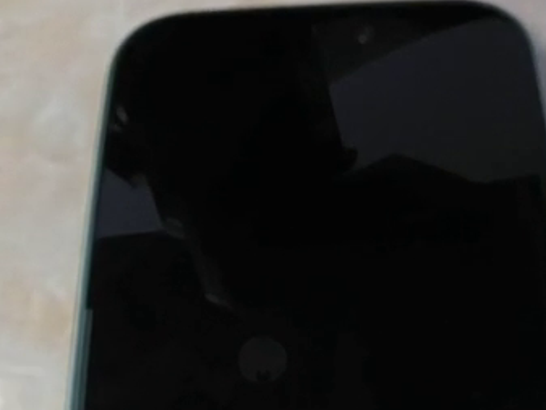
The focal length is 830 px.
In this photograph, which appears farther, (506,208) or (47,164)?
(47,164)

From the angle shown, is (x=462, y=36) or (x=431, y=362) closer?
(x=431, y=362)

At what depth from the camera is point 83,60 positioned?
16.0 centimetres

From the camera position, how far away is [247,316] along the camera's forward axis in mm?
115

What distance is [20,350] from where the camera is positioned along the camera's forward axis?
12.8 cm

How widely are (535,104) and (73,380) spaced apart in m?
0.08

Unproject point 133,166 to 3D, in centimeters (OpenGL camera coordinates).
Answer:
(-2.2, 0.6, -12.9)

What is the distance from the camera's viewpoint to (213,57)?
13.7 cm

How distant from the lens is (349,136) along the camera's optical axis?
12.7cm

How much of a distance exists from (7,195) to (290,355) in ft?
0.21

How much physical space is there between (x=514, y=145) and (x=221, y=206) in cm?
4.5

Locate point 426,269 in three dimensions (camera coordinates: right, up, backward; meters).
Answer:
(0.022, -0.009, -0.115)

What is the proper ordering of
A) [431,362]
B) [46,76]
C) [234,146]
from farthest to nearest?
[46,76]
[234,146]
[431,362]

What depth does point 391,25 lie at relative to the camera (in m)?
0.14

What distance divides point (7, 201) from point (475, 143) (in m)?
0.08

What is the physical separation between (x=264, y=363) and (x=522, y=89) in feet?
0.19

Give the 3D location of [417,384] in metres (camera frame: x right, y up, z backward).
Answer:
(0.019, -0.024, -0.107)

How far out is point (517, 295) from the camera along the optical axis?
111mm

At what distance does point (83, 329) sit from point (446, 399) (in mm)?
52

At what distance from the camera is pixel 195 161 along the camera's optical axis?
128 mm

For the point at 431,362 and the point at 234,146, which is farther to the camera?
the point at 234,146

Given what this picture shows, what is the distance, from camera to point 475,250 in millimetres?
115

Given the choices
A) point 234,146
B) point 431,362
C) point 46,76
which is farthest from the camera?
point 46,76
